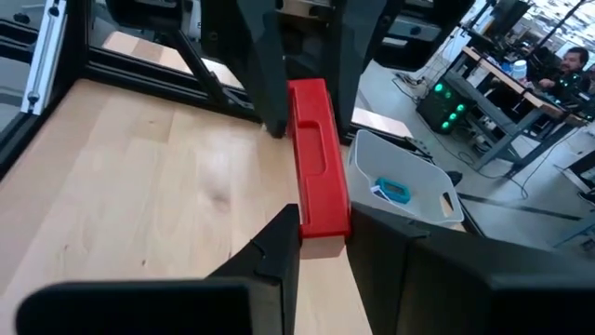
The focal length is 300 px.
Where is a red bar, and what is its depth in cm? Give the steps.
Pixel: (312, 128)
Opposite edges: (295, 161), (341, 155)
Apparent span = sqrt((341 - 295)^2 + (161 - 155)^2) = 46 px
True span: about 1.5 cm
Depth = focal length * true span / apparent span = 300 * 1.5 / 46 = 9.8 cm
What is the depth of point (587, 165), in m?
4.225
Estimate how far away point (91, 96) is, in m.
0.441
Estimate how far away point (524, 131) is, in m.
2.897
